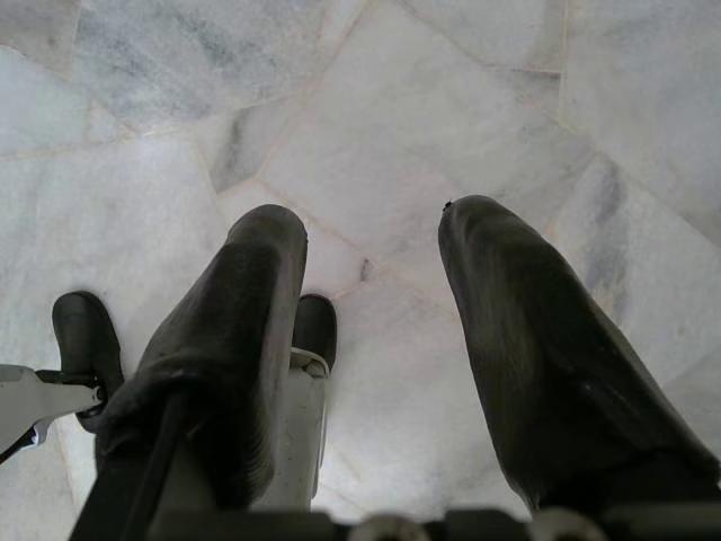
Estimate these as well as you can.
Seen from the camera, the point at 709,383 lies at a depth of 67 centimeters.
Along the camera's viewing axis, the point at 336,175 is 62 centimeters out.
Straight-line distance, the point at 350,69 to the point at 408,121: 10 centimeters.
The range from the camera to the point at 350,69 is 61 centimeters.
